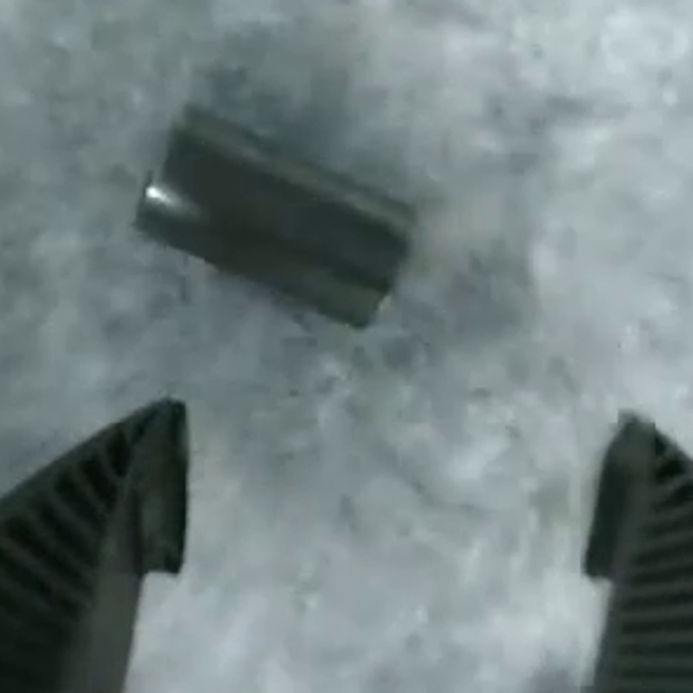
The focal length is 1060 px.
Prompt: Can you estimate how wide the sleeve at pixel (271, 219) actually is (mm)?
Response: 17 mm

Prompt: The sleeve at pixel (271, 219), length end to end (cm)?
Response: 3.5 cm

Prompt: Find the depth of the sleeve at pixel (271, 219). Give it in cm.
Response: 13.7 cm

